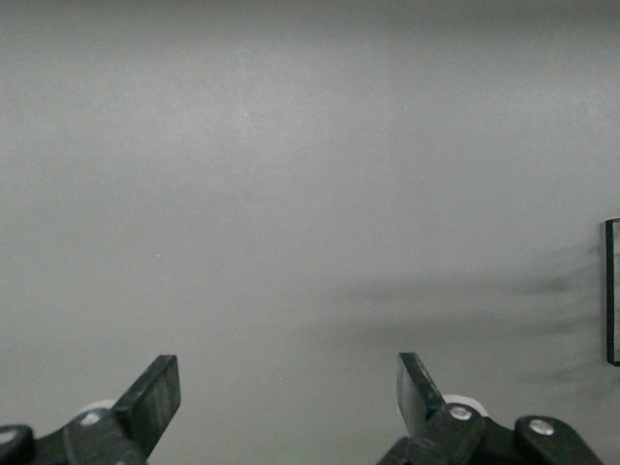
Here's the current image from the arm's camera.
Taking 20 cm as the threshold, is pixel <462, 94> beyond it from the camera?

yes

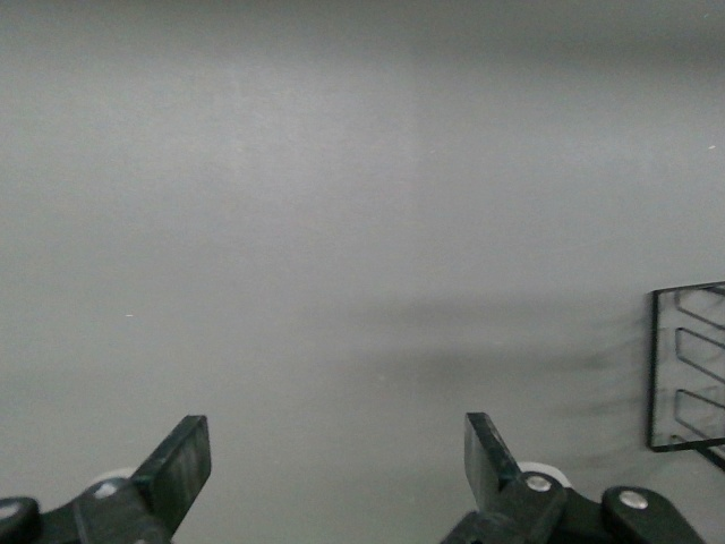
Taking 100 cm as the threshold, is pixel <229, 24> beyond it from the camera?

no

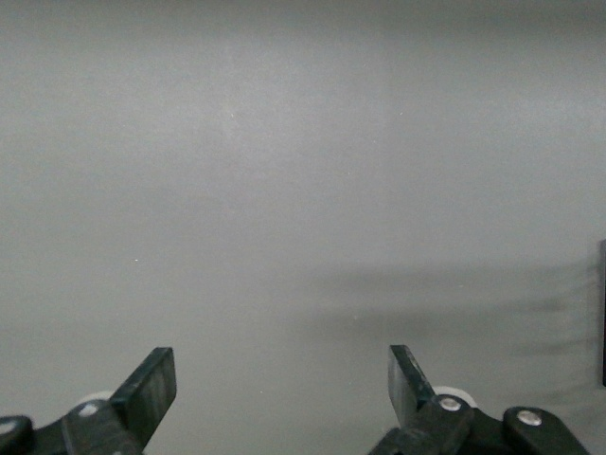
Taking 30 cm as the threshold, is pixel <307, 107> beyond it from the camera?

yes

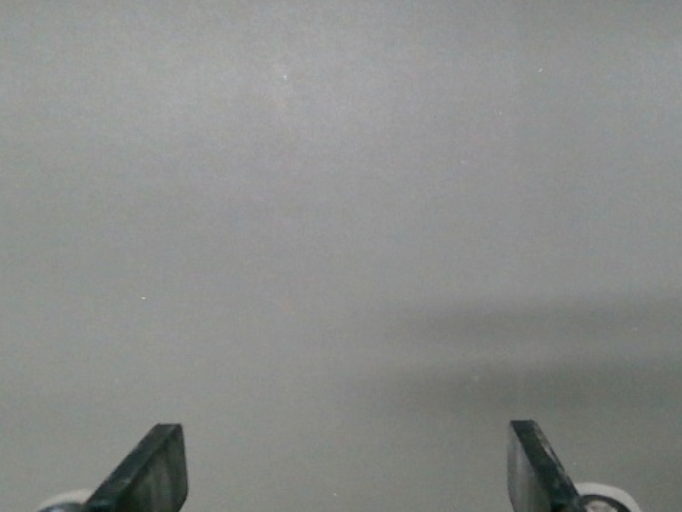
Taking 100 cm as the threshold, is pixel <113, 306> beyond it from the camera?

no

